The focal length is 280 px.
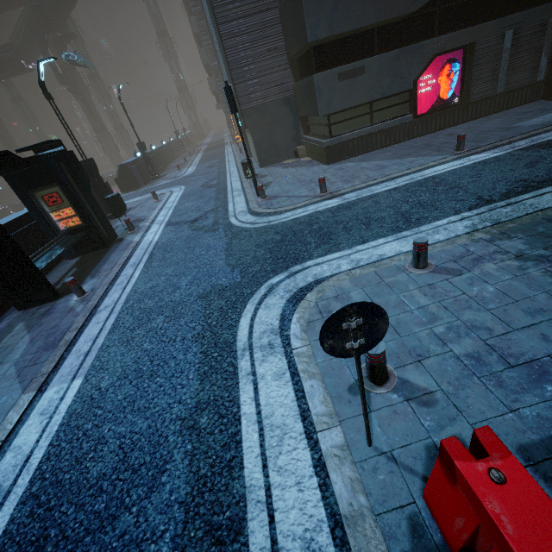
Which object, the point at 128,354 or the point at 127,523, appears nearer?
the point at 127,523

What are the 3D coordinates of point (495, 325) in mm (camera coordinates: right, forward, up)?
(2822, 3549, -638)

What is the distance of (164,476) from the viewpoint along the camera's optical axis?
10.1 feet

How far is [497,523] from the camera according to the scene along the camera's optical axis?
1492mm

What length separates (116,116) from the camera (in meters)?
57.3

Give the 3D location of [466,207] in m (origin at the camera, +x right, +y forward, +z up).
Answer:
(4.39, 6.37, 1.58)

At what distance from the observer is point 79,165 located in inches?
410

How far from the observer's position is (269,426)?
3.25 metres

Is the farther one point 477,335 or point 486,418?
point 477,335

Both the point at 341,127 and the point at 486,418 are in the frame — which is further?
the point at 341,127

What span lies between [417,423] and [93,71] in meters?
74.7

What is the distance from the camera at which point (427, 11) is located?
11602 mm

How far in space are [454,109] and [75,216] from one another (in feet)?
54.0

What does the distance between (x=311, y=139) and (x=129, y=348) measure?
1291 centimetres

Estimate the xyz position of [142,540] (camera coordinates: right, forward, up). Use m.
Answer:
(-1.27, 2.64, -2.53)

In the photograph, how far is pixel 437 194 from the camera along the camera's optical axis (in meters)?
7.32

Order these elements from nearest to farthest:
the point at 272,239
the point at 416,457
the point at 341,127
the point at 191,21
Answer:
1. the point at 416,457
2. the point at 272,239
3. the point at 341,127
4. the point at 191,21

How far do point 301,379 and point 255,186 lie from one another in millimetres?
8936

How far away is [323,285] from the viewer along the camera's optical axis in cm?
524

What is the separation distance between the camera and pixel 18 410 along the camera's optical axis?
14.8ft

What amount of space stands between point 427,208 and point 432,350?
4.60 m

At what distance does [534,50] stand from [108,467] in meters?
19.6

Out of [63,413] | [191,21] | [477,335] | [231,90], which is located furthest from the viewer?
[191,21]
